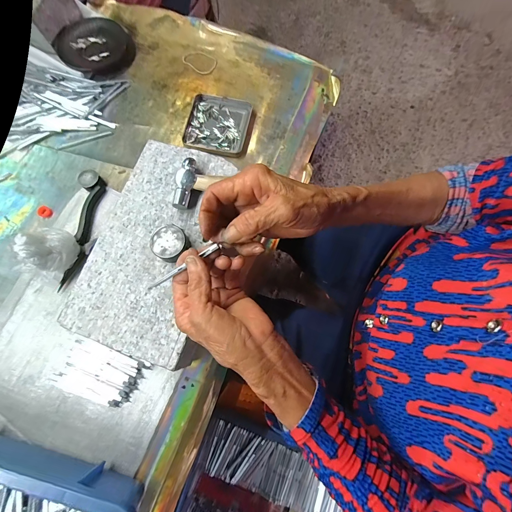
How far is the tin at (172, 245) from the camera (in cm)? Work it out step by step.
Edges: (182, 228), (156, 256)
True span parallel to the image plane ~ 4.2 cm
Span in the image = sqrt((182 - 156)**2 + (256 - 228)**2) = 38 px
Focal length ~ 270 px
Depth = focal length * true span / span in the image = 270 * 4.2 / 38 = 29.8 cm
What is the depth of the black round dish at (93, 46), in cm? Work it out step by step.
Edges: (52, 45), (135, 45)
True span parallel to the image plane ~ 14.8 cm
Span in the image = 135 - 52 = 83 px
Depth = focal length * true span / span in the image = 270 * 14.8 / 83 = 48.1 cm
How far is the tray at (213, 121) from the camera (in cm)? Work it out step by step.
Edges: (187, 118), (247, 133)
True span parallel to the image plane ~ 9.9 cm
Span in the image = sqrt((247 - 187)**2 + (133 - 118)**2) = 62 px
Depth = focal length * true span / span in the image = 270 * 9.9 / 62 = 43.1 cm
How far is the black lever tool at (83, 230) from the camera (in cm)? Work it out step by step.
Edges: (85, 170), (64, 286)
True span parallel to the image plane ~ 17.1 cm
Span in the image = sqrt((85 - 64)**2 + (286 - 170)**2) = 118 px
Depth = focal length * true span / span in the image = 270 * 17.1 / 118 = 39.1 cm
